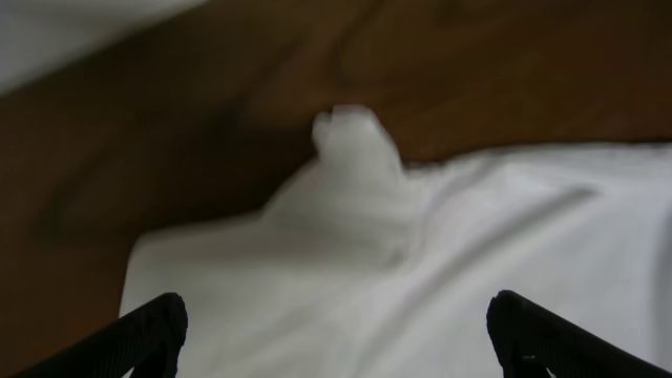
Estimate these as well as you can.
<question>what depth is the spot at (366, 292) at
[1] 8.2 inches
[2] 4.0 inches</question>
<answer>1</answer>
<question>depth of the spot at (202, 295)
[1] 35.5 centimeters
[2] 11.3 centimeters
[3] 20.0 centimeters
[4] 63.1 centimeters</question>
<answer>3</answer>
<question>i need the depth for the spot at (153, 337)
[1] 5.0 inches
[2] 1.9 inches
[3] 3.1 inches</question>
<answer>3</answer>
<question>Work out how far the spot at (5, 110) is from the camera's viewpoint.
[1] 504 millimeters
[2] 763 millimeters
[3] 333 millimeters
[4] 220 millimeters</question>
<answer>4</answer>
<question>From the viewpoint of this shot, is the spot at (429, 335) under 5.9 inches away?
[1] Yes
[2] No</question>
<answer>2</answer>
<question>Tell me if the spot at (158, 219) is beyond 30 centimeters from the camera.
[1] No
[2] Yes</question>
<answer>1</answer>
